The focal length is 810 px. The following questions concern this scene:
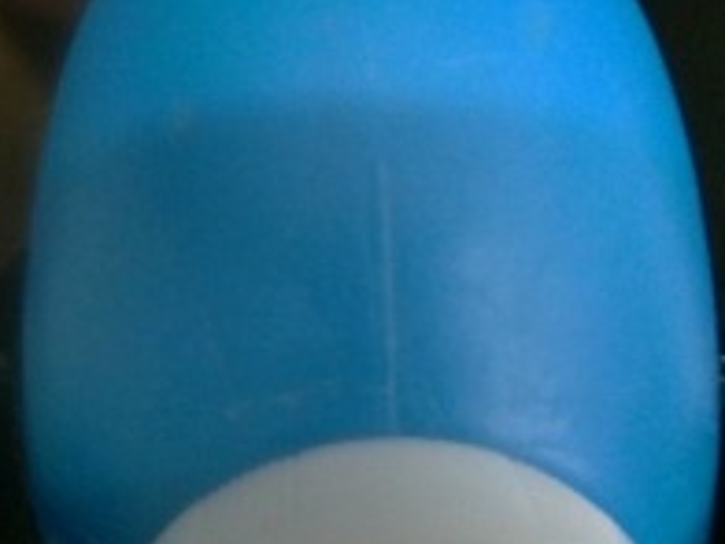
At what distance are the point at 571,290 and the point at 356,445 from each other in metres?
0.022

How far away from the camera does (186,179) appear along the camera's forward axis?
0.217ft

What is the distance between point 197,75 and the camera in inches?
2.65

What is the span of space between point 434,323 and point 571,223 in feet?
0.049

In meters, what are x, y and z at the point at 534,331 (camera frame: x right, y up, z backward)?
(0.013, -0.005, -0.068)

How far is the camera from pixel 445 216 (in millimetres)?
67

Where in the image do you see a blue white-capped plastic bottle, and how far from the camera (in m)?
(375, 246), 0.065 m

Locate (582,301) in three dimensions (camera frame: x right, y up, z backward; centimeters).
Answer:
(1.8, -0.2, -7.0)

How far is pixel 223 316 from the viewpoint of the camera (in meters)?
0.065

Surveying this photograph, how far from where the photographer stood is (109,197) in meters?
0.068

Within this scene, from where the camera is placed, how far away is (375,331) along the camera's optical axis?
6.5cm

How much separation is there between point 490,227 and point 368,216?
0.010m

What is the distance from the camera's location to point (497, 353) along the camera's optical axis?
0.218 feet

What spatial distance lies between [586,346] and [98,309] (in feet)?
0.135

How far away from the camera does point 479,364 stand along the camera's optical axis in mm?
66
